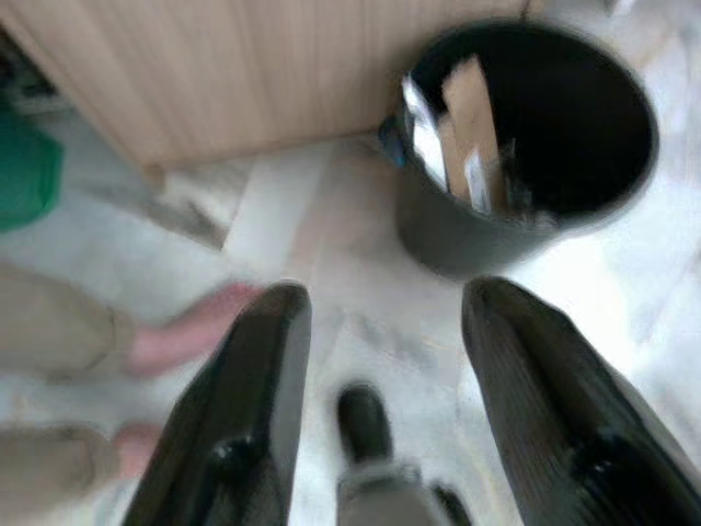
Pixel x=467, y=471 lies at roughly 62.8 cm from the camera.
distance from pixel x=6, y=73 to pixel x=420, y=122 is roughly 78.2 cm
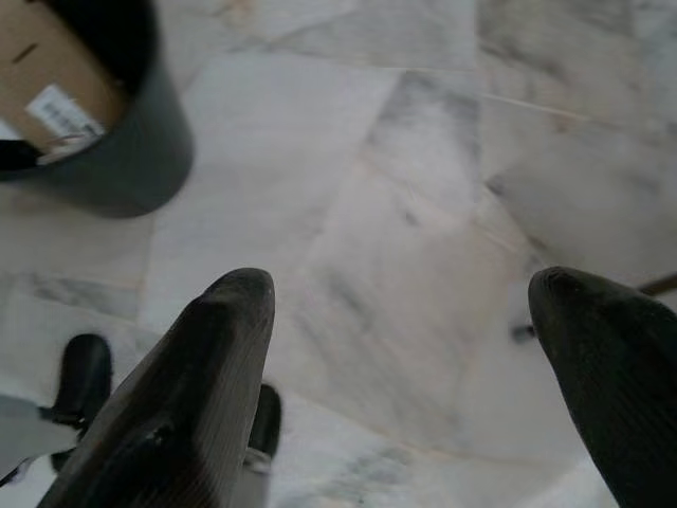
Pixel x=36, y=38 lies at roughly 53.4 cm from the camera.
distance from pixel x=43, y=85 to pixel x=607, y=177 is roughly 95.6 cm
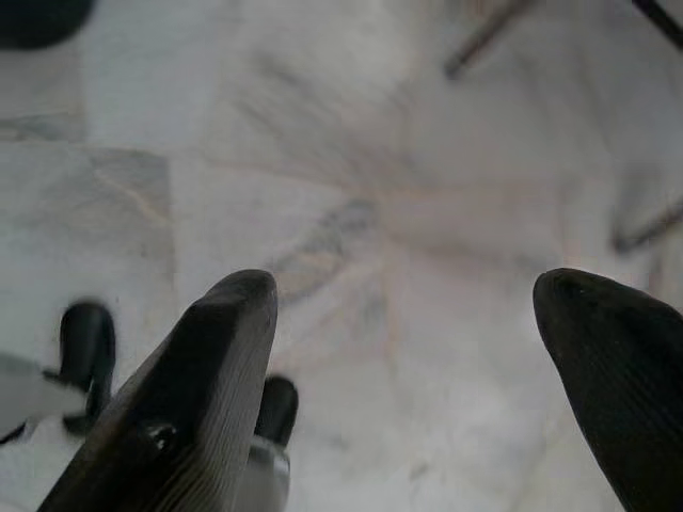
Pixel x=541, y=96 lies at roughly 85.0 cm from the camera.
distance from pixel x=247, y=84 to pixel x=541, y=96 is roughly 56.9 cm
